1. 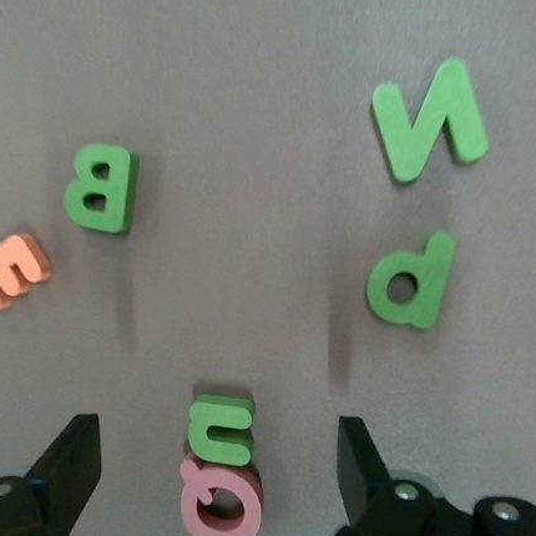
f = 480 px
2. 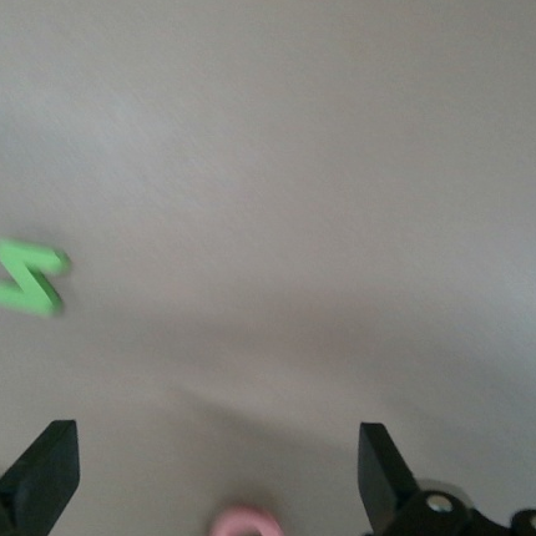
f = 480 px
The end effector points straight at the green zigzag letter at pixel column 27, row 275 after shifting 9.4 centimetres to the left and 5.2 centimetres up.
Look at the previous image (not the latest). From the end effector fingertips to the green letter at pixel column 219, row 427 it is 2.4 centimetres.
